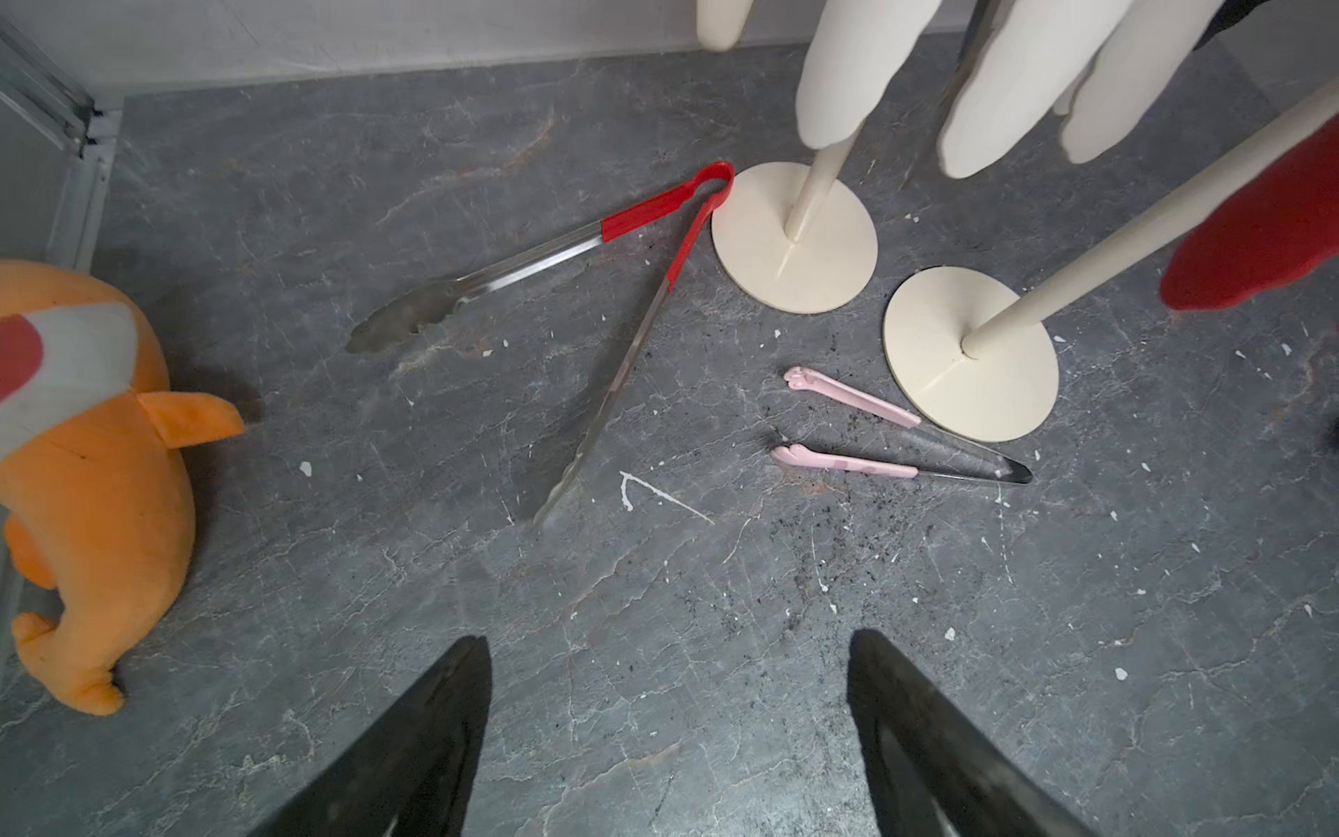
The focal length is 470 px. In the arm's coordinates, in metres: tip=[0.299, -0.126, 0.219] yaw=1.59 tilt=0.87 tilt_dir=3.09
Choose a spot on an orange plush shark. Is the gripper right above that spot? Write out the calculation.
Orange plush shark: at (123, 577)
Going straight down, the gripper lands at: (641, 630)
Error right in the picture ≈ -0.276 m
Error up in the picture ≈ 0.024 m
Picture right, in the arm's axes = (cos(yaw), sin(yaw)) = (cos(1.59), sin(1.59)) = (-0.019, 1.000)
Picture up, in the arm's axes = (-sin(yaw), cos(yaw)) = (-1.000, -0.019)
Move = error right × picture right + error up × picture up = -0.276 × (-0.019, 1.000) + 0.024 × (-1.000, -0.019) = (-0.019, -0.276) m
Goal = tip + move = (0.299, -0.126) + (-0.019, -0.276) = (0.280, -0.402) m
Length of the move = √((-0.019)² + (-0.276)²) = 0.277 m
Lined up (within 0.02 m)? 0.277 ≥ 0.02, so no
